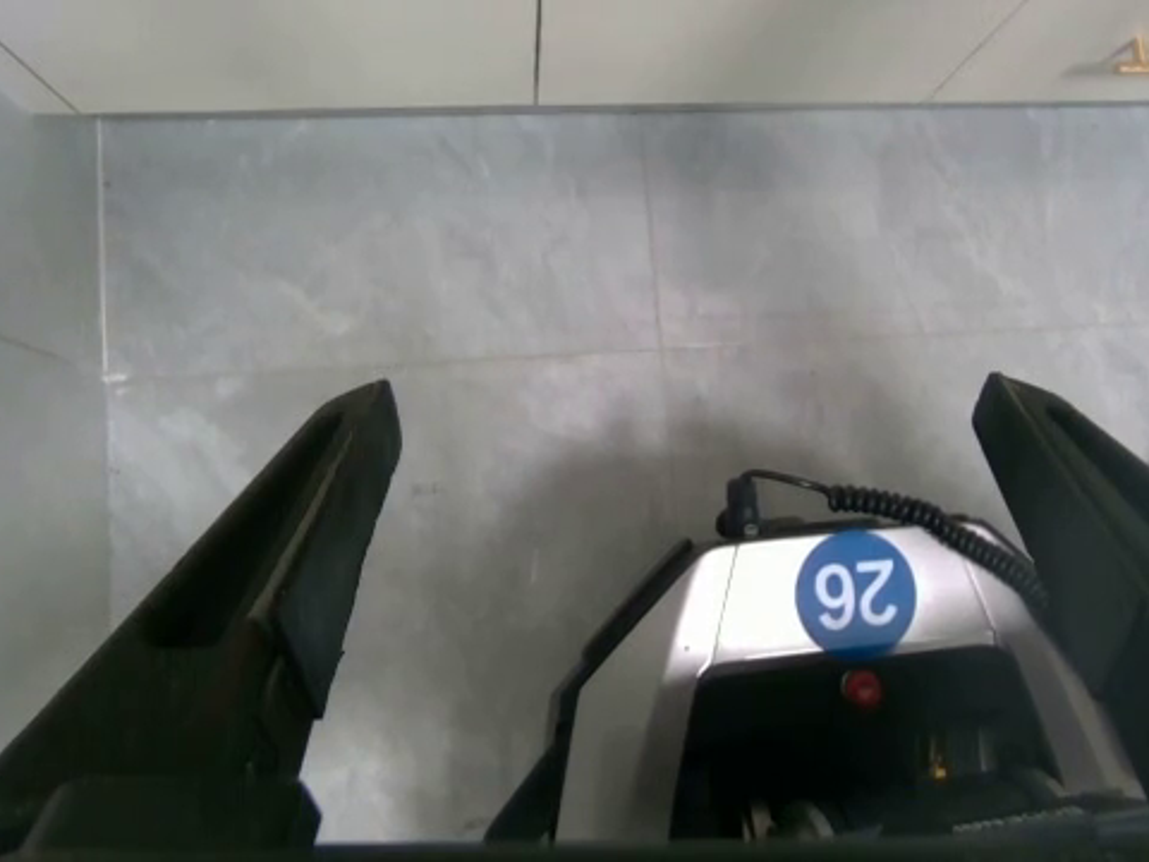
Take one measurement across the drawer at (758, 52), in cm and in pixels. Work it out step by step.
Physical size ≈ 40.0 cm
Opposite edges: (542, 52), (970, 52)
Apparent size = 970 - 542 = 428 px
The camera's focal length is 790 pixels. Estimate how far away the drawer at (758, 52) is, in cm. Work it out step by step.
Distance from the camera = focal length * physical size / apparent size = 790 * 40.0 / 428 = 73.8 cm
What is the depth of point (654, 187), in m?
0.88
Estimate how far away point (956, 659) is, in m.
0.60
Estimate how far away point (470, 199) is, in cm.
85.1
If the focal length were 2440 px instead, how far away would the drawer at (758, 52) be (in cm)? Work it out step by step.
Distance from the camera = focal length * physical size / apparent size = 2440 * 40.0 / 428 = 228.0 cm
